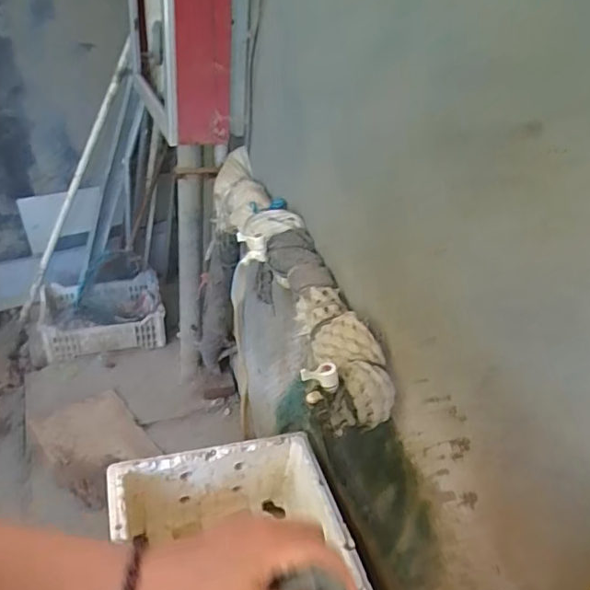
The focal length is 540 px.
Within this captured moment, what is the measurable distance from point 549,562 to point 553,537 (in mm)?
39

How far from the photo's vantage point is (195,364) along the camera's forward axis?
6.713 ft

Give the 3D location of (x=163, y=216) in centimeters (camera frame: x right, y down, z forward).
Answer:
(-58.3, -34.6, 239.9)

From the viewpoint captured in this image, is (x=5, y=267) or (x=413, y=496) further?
(x=5, y=267)

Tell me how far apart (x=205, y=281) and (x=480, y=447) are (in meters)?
1.25

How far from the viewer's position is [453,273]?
750 millimetres

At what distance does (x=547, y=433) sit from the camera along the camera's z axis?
622 mm

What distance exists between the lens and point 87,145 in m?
2.24

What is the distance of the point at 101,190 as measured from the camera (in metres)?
2.31

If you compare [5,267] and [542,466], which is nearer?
[542,466]

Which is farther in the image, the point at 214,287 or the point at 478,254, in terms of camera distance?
the point at 214,287

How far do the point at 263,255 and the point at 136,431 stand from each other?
1010 millimetres

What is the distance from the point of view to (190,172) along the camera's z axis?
5.502 feet

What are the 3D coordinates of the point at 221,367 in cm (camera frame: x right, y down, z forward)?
(-28.1, 27.8, 206.6)

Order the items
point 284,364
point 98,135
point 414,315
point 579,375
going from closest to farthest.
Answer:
point 579,375, point 414,315, point 284,364, point 98,135

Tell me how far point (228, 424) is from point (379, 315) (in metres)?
1.14

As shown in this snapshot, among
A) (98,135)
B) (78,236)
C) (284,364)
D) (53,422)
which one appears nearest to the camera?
(284,364)

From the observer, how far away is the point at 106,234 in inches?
96.64

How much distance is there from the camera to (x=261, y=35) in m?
1.35

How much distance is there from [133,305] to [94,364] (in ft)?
1.07

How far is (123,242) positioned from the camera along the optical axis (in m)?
2.52

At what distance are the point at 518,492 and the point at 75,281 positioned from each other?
2151 mm

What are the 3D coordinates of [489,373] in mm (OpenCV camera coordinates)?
(260, 105, 717)
